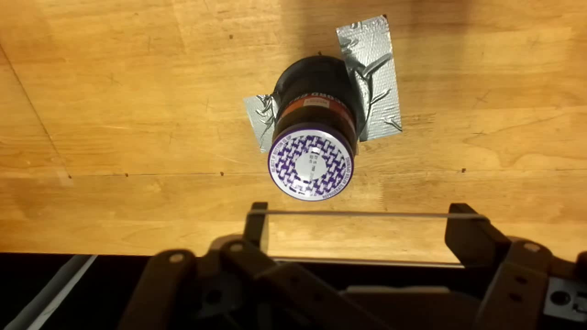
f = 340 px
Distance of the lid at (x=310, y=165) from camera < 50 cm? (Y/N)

Y

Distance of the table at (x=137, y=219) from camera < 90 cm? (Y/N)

Y

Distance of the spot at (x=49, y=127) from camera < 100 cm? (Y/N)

Y

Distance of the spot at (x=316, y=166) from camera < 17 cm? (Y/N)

N

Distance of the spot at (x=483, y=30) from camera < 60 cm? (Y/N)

Y

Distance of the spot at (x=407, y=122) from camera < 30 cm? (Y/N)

N

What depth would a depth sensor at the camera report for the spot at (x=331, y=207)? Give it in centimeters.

44.8 cm

